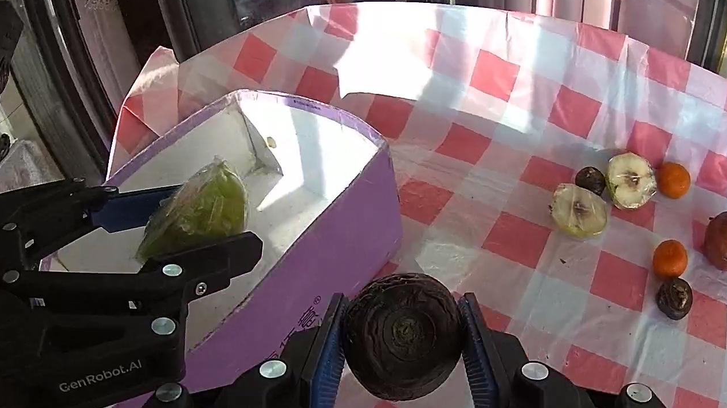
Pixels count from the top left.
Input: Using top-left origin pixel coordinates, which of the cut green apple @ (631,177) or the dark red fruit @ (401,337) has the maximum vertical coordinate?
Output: The dark red fruit.
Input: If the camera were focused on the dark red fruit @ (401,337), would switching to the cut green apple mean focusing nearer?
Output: No.
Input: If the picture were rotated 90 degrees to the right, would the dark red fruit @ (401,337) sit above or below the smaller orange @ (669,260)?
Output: Above.
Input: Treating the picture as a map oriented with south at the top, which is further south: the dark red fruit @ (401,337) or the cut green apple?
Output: The cut green apple.
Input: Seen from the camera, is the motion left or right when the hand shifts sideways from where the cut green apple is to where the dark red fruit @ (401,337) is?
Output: Left.
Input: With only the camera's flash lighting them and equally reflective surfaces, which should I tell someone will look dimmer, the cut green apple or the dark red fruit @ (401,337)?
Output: The cut green apple.
